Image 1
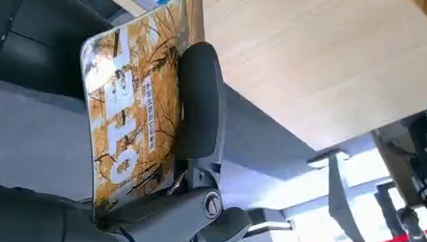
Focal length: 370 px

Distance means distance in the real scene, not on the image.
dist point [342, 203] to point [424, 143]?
2.74 m
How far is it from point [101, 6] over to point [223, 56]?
0.99 m
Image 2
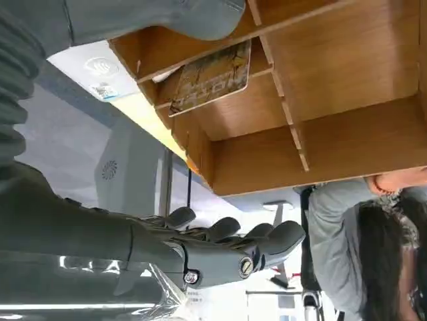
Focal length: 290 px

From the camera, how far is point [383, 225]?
0.77 m
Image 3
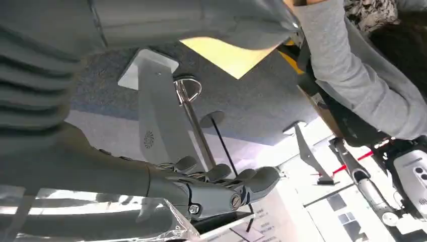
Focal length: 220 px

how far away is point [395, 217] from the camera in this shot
1.35 m
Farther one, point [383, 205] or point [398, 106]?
Point [383, 205]
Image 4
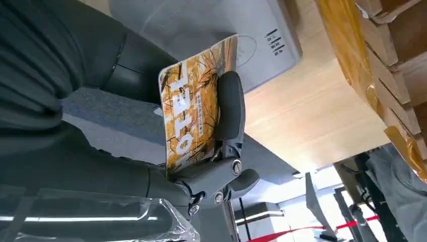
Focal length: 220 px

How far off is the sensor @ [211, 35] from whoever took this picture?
0.15 m
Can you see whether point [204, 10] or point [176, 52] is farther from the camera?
Point [176, 52]
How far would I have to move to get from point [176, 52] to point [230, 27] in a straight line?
0.04 m
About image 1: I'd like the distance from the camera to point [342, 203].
3.42 m
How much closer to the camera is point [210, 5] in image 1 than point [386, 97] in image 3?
0.30 m
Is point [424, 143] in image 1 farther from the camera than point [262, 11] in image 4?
Yes
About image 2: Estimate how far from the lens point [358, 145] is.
0.24 m
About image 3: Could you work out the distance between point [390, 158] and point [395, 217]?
0.36 m
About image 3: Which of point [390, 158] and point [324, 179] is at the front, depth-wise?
Point [390, 158]
